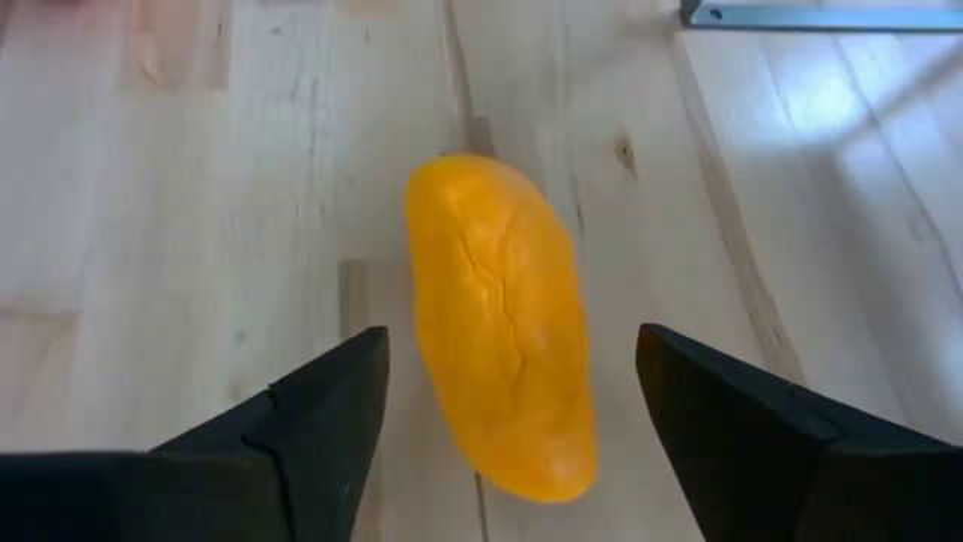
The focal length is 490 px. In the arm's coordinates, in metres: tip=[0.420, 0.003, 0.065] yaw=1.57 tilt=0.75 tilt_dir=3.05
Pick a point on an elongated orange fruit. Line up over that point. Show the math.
Elongated orange fruit: pixel (504, 322)
Where the gripper would land: (509, 374)
Gap right in the picture: about -0.002 m
Gap up in the picture: about 0.014 m
Picture right, in the arm's axes = (cos(yaw), sin(yaw)) = (cos(1.57), sin(1.57)) = (0.001, 1.000)
Picture up, in the arm's axes = (-sin(yaw), cos(yaw)) = (-1.000, 0.001)
Move = gap right * picture right + gap up * picture up = -0.002 * (0.001, 1.000) + 0.014 * (-1.000, 0.001) = (-0.014, -0.002) m
New position = tip + move = (0.420, 0.003) + (-0.014, -0.002) = (0.406, 0.001) m
Length of the move = sqrt((-0.014)^2 + (-0.002)^2) = 0.014 m
Lined up to begin with (within 0.02 m)? 0.014 < 0.02, so yes
